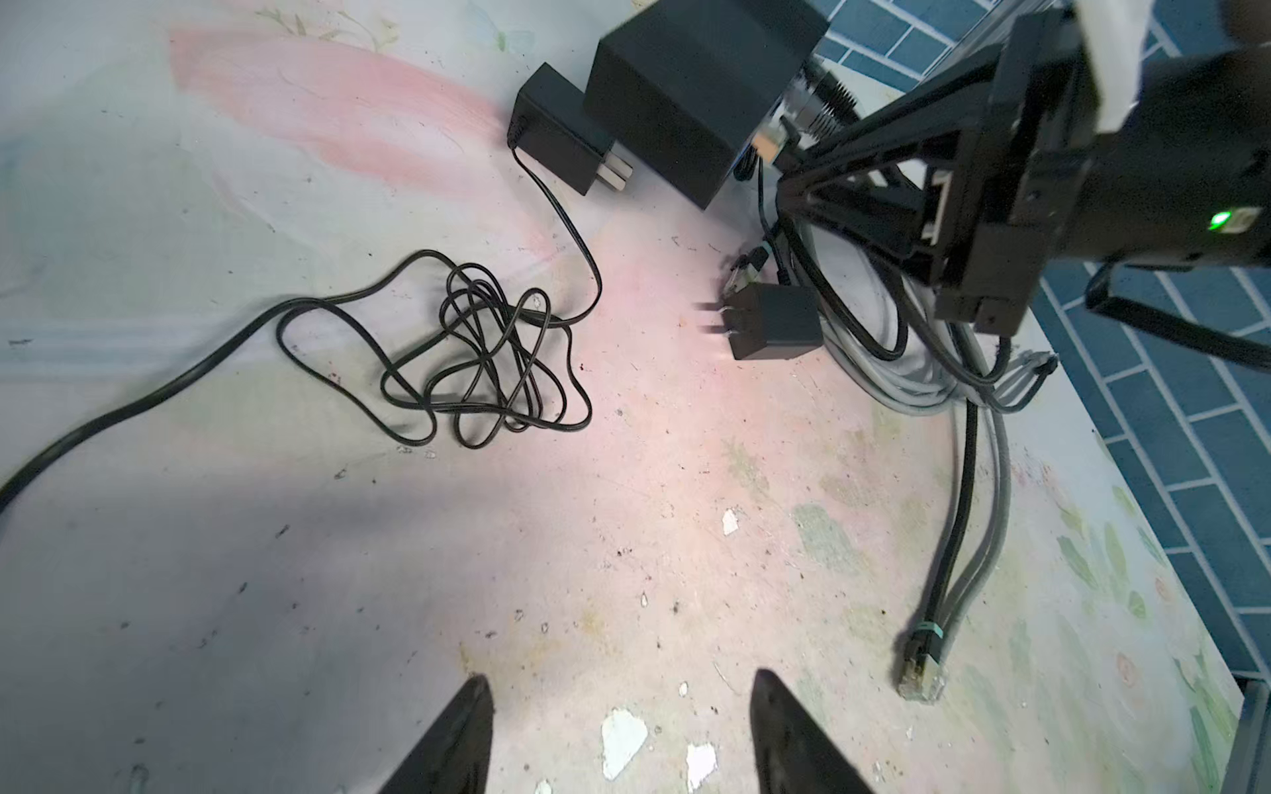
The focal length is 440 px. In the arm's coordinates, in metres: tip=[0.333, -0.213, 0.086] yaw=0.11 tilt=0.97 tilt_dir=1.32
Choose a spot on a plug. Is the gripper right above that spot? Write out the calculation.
Plug: at (553, 130)
Spot straight below the gripper: (515, 675)
Offset right in the picture ≈ -0.008 m (measured parallel to the ground, though from here the point appears right of the landing spot)
Offset up in the picture ≈ 0.231 m
Picture right, in the arm's axes = (cos(yaw), sin(yaw)) = (cos(0.11), sin(0.11)) = (0.994, 0.110)
Picture up, in the arm's axes = (-sin(yaw), cos(yaw)) = (-0.110, 0.994)
Move = offset right · picture right + offset up · picture up = -0.008 · (0.994, 0.110) + 0.231 · (-0.110, 0.994) = (-0.033, 0.229) m
New position = tip + move = (0.333, -0.213) + (-0.033, 0.229) = (0.300, 0.016) m
Length of the move = √((-0.033)² + 0.229²) = 0.231 m
Lined up (within 0.02 m)? 0.231 ≥ 0.02, so no
